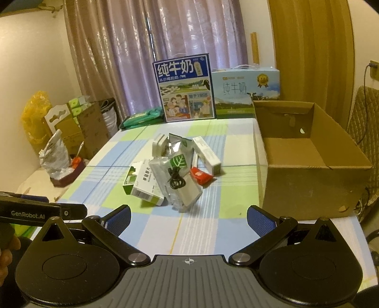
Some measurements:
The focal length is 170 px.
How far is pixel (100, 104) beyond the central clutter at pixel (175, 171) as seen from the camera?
It's 117.0 centimeters farther away.
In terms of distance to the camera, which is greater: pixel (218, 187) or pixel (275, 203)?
Pixel (218, 187) is farther.
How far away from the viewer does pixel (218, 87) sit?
About 64.0 centimeters from the camera.
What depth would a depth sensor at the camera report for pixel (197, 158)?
Roughly 51.0 centimeters.
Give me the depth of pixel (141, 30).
123.8 centimeters or so.
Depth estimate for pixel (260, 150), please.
Roughly 32.1 centimeters from the viewpoint.
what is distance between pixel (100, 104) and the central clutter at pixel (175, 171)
I'd say 155.8 centimeters.
